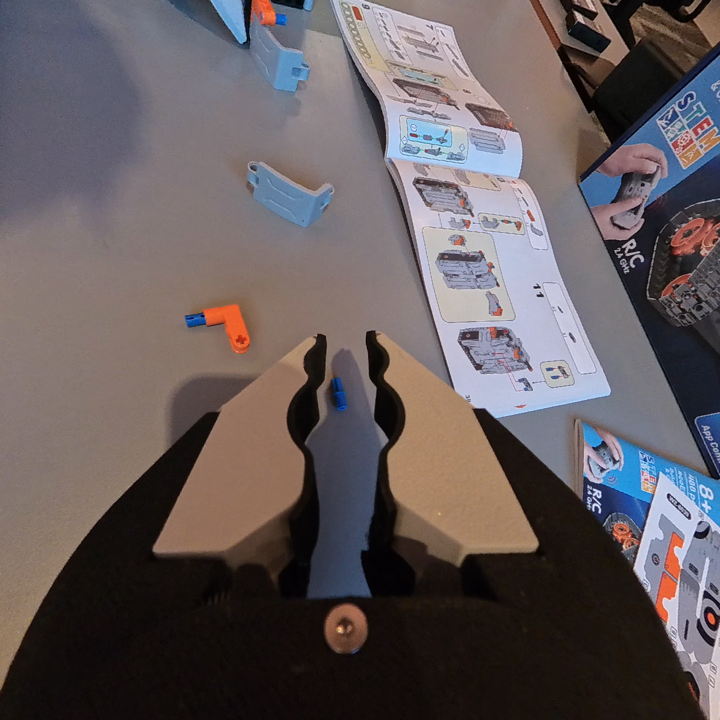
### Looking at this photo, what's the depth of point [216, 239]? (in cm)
19.1 cm

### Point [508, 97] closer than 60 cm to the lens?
Yes

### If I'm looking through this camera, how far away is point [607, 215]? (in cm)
32.3 cm

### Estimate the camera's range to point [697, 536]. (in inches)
9.1 in

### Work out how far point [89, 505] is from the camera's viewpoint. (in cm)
13.1 cm

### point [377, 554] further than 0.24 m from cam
No

